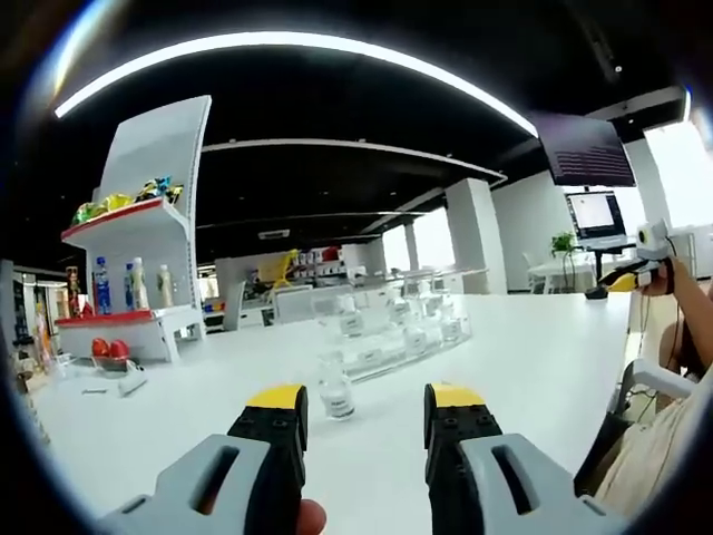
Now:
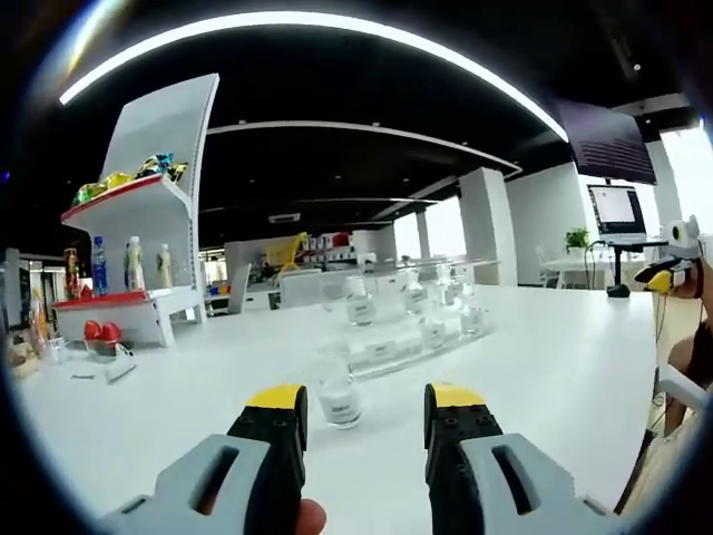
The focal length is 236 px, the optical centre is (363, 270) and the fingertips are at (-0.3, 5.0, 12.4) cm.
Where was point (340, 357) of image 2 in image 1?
[337, 361]
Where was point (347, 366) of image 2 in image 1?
[341, 370]
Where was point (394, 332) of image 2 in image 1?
[381, 342]
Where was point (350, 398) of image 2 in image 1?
[345, 394]
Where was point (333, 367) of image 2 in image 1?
[330, 371]
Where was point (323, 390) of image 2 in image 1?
[323, 389]
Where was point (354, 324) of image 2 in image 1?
[346, 336]
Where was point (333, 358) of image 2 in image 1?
[332, 362]
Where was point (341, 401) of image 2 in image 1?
[338, 398]
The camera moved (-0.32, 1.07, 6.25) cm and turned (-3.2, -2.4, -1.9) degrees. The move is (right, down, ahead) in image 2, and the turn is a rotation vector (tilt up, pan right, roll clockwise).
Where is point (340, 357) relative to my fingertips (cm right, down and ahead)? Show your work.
In image 1: (337, 361)
Lens distortion: too large to triangulate
Estimated depth ≈ 21.6 cm
Right of the camera ≈ -2.2 cm
Down from the camera ≈ 8.3 cm
From the fingertips = (right, down, depth) − fingertips = (-2.2, 8.3, 21.6) − (-0.3, 5.0, 12.4) = (-1.9, 3.3, 9.2) cm
Would closing now pinch that exact spot? no
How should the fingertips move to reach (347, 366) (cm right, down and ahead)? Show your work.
In image 1: (341, 370)
Lens distortion: too large to triangulate
Estimated depth ≈ 22.3 cm
Right of the camera ≈ -1.7 cm
Down from the camera ≈ 9.6 cm
From the fingertips = (right, down, depth) − fingertips = (-1.7, 9.6, 22.3) − (-0.3, 5.0, 12.4) = (-1.4, 4.6, 9.9) cm
Would closing now pinch that exact spot? no
